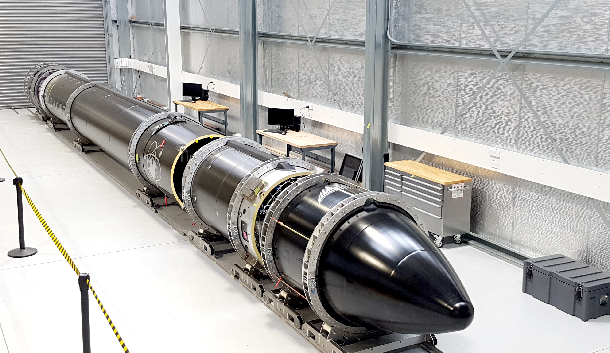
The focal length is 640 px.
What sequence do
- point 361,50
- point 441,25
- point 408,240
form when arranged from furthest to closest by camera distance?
point 361,50 > point 441,25 > point 408,240

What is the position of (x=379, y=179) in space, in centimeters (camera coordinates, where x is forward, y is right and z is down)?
(940, 109, 5)

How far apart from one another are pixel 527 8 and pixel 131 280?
531 centimetres

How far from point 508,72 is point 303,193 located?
10.7 ft

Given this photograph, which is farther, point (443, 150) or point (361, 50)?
point (361, 50)

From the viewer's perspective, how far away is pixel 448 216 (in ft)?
26.0

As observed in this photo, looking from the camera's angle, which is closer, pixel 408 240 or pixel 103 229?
pixel 408 240

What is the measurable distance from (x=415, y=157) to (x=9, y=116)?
42.1 ft

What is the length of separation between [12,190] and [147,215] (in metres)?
2.68

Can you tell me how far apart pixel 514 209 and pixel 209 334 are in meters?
3.95

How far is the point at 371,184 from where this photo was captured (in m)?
9.38

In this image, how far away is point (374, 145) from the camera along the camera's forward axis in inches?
368

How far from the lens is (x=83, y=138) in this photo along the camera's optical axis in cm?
1355

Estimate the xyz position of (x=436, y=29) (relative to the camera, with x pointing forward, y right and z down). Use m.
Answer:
(8.41, 1.75, -1.95)

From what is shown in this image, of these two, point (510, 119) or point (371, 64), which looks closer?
point (510, 119)

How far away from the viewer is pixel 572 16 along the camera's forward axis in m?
6.62

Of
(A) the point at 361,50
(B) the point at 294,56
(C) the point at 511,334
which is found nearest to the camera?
(C) the point at 511,334

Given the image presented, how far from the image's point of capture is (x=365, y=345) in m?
5.23

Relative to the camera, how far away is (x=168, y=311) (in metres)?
6.22

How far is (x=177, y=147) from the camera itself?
808 cm

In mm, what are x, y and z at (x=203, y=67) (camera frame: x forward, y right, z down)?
(15953, -2497, -2695)

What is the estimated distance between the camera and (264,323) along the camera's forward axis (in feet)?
19.6

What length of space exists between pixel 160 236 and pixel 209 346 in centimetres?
314
